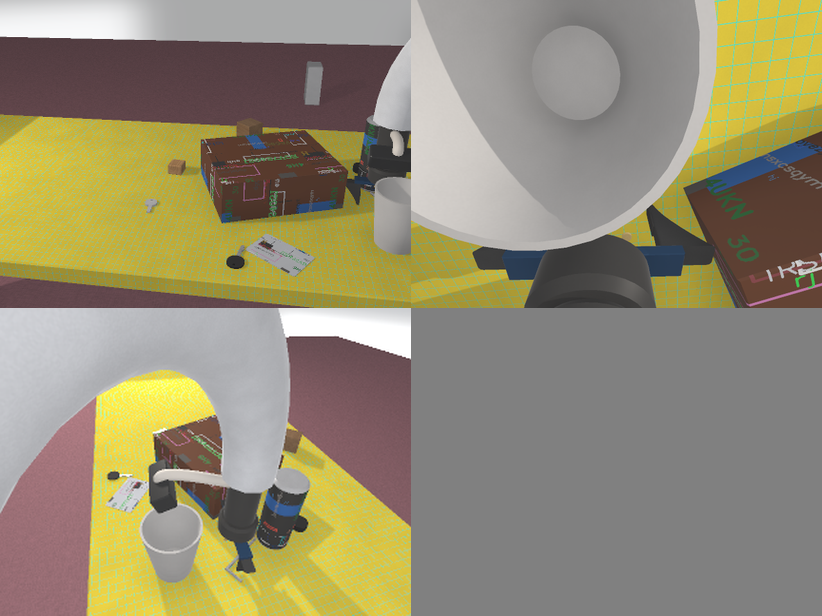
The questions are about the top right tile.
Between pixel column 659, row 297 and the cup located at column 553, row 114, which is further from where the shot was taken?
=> pixel column 659, row 297
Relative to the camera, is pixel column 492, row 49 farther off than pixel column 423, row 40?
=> yes
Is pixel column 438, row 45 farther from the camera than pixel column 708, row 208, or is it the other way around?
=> pixel column 708, row 208
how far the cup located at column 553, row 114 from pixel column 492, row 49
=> ~4.6 centimeters
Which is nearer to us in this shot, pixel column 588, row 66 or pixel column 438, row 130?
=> pixel column 438, row 130
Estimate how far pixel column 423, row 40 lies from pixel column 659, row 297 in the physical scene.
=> ~24.7 centimeters
